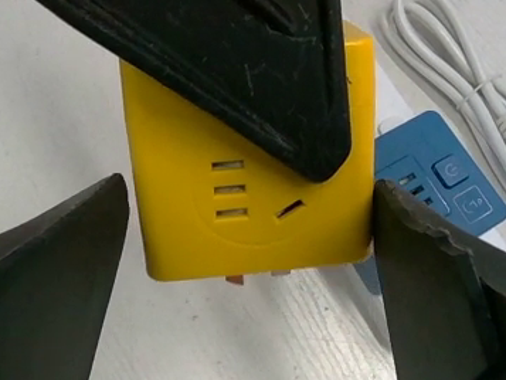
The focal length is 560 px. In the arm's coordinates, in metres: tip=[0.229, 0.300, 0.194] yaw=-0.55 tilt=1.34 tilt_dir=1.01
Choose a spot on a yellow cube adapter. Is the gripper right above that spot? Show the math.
Yellow cube adapter: pixel (224, 210)
Spot straight below the gripper: (247, 191)
Error right in the picture ≈ -0.005 m
Error up in the picture ≈ -0.009 m
Picture right, in the arm's axes = (cos(yaw), sin(yaw)) = (cos(-0.55), sin(-0.55)) = (0.853, -0.523)
Picture up, in the arm's axes = (-sin(yaw), cos(yaw)) = (0.523, 0.853)
Move = error right × picture right + error up × picture up = -0.005 × (0.853, -0.523) + (-0.009) × (0.523, 0.853) = (-0.009, -0.005) m
Goal = tip + move = (0.229, 0.300) + (-0.009, -0.005) = (0.220, 0.295) m
Length of the move = √((-0.009)² + (-0.005)²) = 0.010 m
Lined up (within 0.02 m)? 0.010 < 0.02, so yes
